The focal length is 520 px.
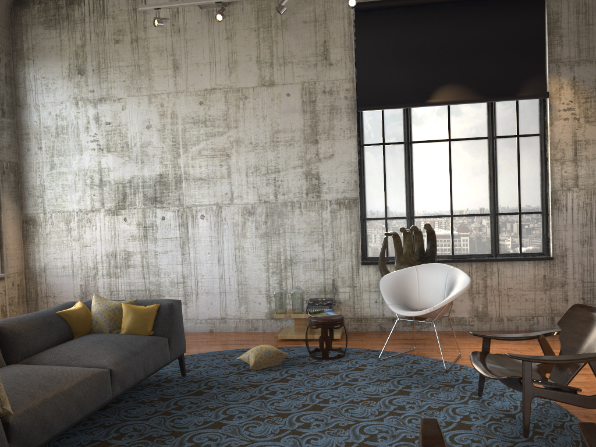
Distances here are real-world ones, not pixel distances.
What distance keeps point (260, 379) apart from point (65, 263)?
4284 mm

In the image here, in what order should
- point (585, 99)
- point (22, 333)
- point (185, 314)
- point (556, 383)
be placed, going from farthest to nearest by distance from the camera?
point (185, 314) → point (585, 99) → point (22, 333) → point (556, 383)

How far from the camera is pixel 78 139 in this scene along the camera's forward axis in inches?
305

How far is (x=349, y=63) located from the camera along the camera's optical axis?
23.3 ft

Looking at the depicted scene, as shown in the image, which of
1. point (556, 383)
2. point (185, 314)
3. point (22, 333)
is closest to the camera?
point (556, 383)

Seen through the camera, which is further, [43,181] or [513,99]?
[43,181]

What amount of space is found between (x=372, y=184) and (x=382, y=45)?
6.18 feet

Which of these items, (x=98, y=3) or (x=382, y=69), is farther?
(x=98, y=3)

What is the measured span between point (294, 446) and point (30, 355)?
92.2 inches

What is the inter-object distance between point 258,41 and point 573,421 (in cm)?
600

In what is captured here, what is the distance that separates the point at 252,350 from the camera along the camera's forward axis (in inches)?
223

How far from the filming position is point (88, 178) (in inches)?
305

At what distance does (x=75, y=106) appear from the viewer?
775 cm

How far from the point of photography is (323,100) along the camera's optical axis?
719 cm

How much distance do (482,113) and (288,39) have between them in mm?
2856

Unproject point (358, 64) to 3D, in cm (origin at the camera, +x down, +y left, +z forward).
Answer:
(-241, -84, 709)

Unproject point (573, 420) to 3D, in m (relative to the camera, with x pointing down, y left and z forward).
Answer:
(1.35, -2.06, 3.86)

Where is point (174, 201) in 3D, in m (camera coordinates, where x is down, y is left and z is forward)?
(-0.57, 1.82, 7.57)

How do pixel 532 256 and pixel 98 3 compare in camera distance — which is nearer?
pixel 532 256

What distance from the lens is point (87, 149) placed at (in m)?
7.74

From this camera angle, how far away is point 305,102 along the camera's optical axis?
723 centimetres

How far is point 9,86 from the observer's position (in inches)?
307

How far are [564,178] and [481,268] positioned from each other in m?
1.58
